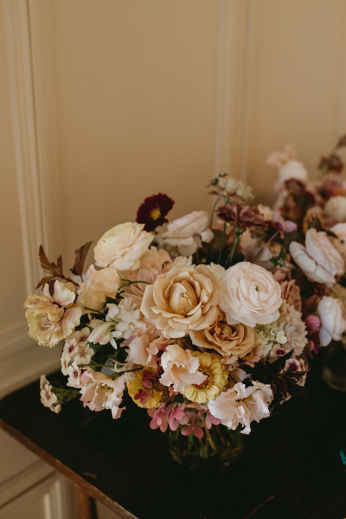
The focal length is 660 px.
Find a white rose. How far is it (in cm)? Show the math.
Location: (250, 295)
Edges: (229, 268), (270, 322)
Size in pixels = √((270 − 229)² + (322 − 268)²) = 68 px
True size ≈ 8.1 cm
Distance from the camera = focal length × true size ÷ size in pixels = 660 × 8.1 ÷ 68 = 78.6 cm
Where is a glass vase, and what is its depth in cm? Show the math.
Location: (207, 448)
Edges: (169, 449), (243, 446)
Size in pixels = √((243 − 169)² + (449 − 446)²) = 74 px
True size ≈ 10.7 cm
Distance from the camera = focal length × true size ÷ size in pixels = 660 × 10.7 ÷ 74 = 95.4 cm
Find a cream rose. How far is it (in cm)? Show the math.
Location: (182, 300)
Edges: (148, 317), (217, 282)
Size in pixels = √((217 − 148)² + (317 − 282)²) = 77 px
True size ≈ 9.1 cm
Distance from the camera = focal length × true size ÷ size in pixels = 660 × 9.1 ÷ 77 = 78.0 cm
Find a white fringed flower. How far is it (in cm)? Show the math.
Location: (242, 405)
Edges: (213, 415), (272, 394)
Size in pixels = √((272 − 213)² + (415 − 394)²) = 63 px
True size ≈ 7.6 cm
Distance from the camera = focal length × true size ÷ size in pixels = 660 × 7.6 ÷ 63 = 79.6 cm
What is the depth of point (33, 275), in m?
1.09
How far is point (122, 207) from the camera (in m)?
1.23
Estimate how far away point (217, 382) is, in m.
0.80
